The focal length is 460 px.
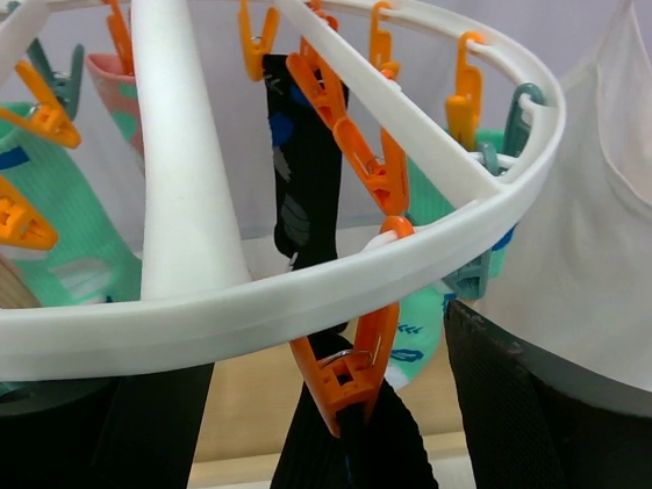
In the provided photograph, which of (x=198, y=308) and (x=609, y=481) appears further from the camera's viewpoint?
(x=198, y=308)

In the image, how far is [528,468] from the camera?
0.084 meters

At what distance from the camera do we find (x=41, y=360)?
79mm

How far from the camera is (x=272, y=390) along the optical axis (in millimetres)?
570

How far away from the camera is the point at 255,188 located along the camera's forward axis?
68.4 cm

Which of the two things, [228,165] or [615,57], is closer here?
[615,57]

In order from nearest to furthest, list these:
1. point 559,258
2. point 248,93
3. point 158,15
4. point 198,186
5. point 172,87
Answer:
point 198,186 → point 172,87 → point 158,15 → point 559,258 → point 248,93

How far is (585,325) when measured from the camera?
1.059 ft

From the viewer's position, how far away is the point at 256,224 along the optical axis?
29.45 inches

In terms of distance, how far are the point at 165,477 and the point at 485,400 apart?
77 mm

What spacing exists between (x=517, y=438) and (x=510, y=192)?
6.5 centimetres

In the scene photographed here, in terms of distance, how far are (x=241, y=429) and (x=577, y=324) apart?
0.391 m

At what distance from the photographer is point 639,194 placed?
0.285 meters

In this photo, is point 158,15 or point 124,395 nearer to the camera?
point 124,395

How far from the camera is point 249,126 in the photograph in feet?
1.944

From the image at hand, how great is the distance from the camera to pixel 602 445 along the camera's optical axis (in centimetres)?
6.1

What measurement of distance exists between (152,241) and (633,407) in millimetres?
99

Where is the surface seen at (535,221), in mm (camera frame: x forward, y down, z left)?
(394, -20, -182)

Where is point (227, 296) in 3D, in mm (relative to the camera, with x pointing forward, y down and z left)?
(85, 10, 19)

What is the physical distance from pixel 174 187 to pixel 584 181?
1.027 feet

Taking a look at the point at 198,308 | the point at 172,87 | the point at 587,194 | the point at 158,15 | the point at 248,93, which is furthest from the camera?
the point at 248,93

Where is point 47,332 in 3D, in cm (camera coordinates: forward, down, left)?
(7.8, 1.5, 4.9)

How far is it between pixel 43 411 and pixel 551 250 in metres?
0.380
